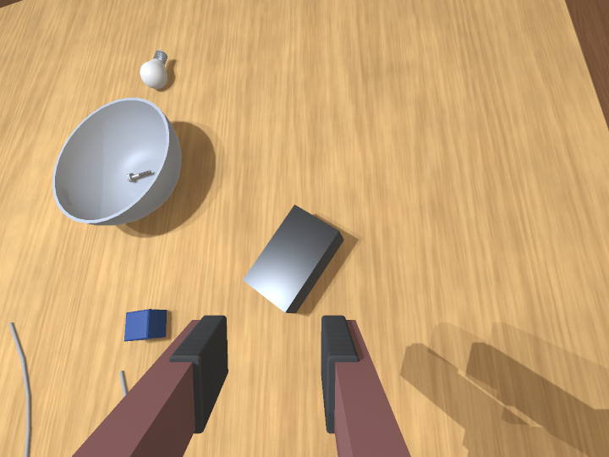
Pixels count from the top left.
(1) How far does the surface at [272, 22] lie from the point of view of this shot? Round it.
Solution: 36 centimetres, roughly.
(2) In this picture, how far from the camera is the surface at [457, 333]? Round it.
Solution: Estimated at 22 centimetres.
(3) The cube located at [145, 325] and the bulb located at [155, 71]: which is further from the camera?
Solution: The bulb is deeper.
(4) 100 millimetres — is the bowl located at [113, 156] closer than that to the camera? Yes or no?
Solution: no
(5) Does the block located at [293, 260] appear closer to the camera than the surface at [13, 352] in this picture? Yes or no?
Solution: yes
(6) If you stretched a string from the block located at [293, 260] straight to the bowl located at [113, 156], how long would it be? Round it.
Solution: ~25 centimetres
